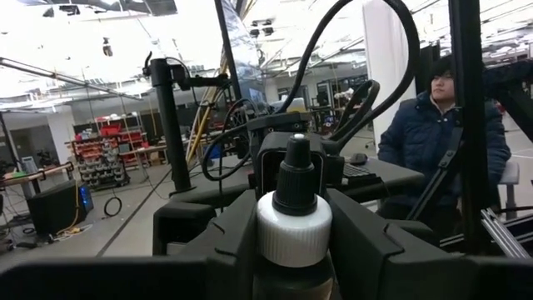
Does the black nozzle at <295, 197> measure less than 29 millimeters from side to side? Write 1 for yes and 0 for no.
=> 1
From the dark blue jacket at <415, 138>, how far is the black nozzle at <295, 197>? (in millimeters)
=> 1316
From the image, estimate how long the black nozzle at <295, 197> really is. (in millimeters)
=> 26
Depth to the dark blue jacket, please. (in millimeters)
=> 1223
